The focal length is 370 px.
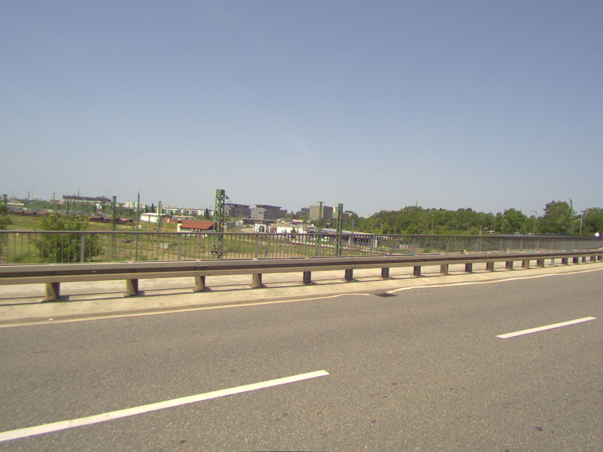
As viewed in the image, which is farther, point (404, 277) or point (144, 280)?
point (404, 277)

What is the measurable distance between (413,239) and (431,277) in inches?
191

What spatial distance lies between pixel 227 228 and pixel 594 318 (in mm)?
8469

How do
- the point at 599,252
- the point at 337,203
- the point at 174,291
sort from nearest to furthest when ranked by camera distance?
the point at 174,291
the point at 599,252
the point at 337,203

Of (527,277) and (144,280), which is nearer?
(144,280)

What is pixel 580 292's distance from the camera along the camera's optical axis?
30.0ft

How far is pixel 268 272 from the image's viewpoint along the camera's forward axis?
969 centimetres

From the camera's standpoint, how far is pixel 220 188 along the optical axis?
2124 cm

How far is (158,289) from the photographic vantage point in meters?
7.36

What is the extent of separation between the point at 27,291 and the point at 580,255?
74.8 ft

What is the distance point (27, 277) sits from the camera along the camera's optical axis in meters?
6.00

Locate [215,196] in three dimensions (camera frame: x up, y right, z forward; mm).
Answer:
(1662, -5025, 21283)

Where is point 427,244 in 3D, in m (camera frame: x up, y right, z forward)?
(-0.74, 5.30, 15.97)

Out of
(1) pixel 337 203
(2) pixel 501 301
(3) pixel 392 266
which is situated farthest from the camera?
(1) pixel 337 203

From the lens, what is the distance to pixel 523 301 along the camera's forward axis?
8.00 meters

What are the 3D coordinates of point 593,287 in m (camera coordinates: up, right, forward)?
(-1.57, 7.72, 10.17)

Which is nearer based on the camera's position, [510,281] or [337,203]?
[510,281]

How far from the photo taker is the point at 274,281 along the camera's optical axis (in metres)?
8.57

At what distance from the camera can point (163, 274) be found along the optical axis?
23.4ft

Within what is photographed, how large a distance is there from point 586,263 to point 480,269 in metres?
8.24

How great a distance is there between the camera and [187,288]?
298 inches

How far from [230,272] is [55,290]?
12.7ft

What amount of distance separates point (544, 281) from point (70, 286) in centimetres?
1230
